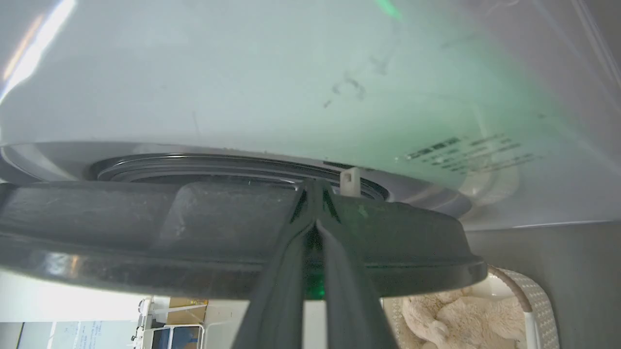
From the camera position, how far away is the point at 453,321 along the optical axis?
1.365 feet

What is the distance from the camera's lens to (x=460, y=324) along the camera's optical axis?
40.8 cm

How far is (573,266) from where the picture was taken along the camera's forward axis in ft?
1.204

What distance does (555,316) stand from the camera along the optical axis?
373 mm

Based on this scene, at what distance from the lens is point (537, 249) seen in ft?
1.348

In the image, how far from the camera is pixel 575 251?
0.369 metres

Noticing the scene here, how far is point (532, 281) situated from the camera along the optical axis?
1.258ft

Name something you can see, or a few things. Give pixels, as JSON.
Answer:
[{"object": "door", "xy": [145, 227]}]

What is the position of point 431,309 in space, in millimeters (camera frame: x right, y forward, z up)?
(238, 459, -271)

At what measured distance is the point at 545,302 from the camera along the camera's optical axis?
36.7 centimetres
